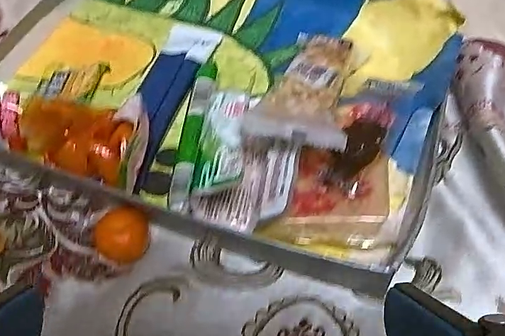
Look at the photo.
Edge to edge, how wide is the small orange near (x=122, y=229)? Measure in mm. 34
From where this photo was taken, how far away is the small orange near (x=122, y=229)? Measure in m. 0.316
